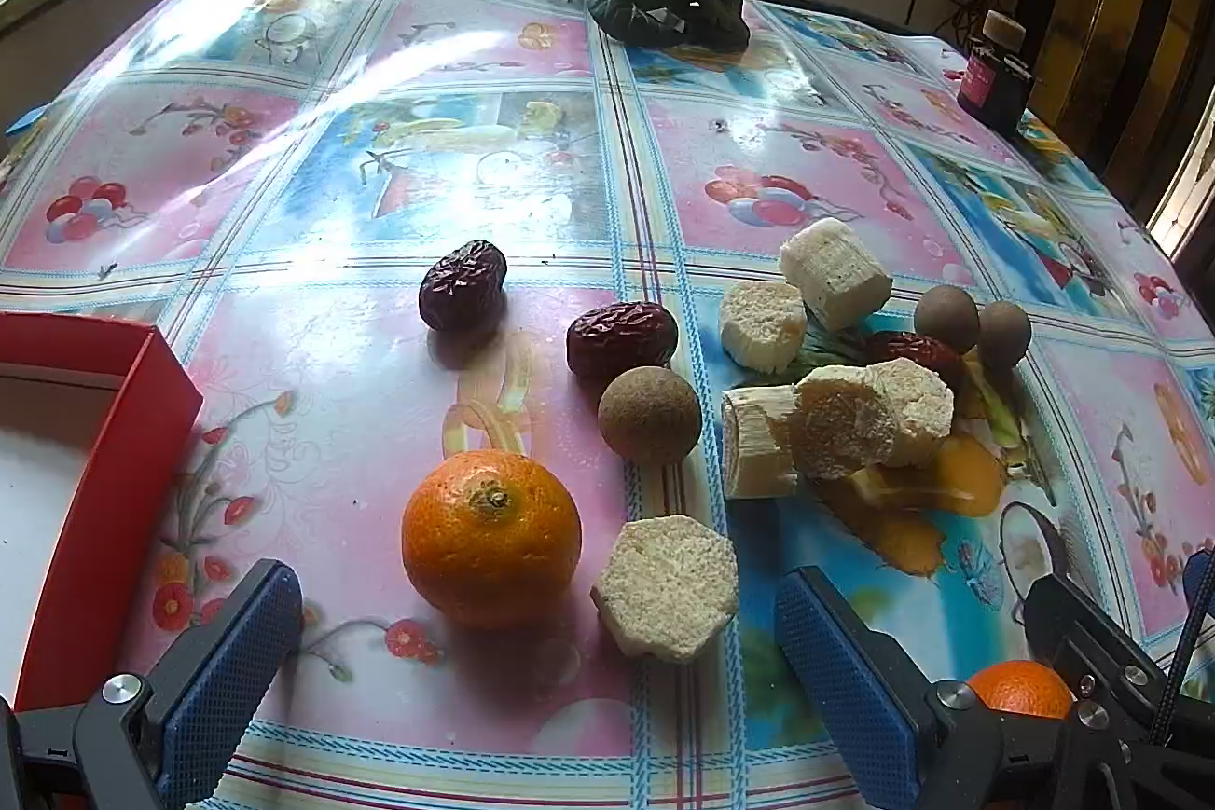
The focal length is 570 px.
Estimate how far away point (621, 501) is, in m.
0.126
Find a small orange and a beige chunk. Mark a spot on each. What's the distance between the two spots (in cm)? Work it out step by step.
Small orange: at (490, 530), depth ≈ 9.3 cm
Beige chunk: at (666, 584), depth ≈ 9.8 cm
Offset in the image plane ≈ 3.3 cm
Depth offset = 9.8 - 9.3 = 0.5 cm
Total distance = √(offset in the image plane² + depth offset²) = √(3.3² + 0.5²) = 3.3 cm
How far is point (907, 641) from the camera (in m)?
0.104
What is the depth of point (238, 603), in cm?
8.9
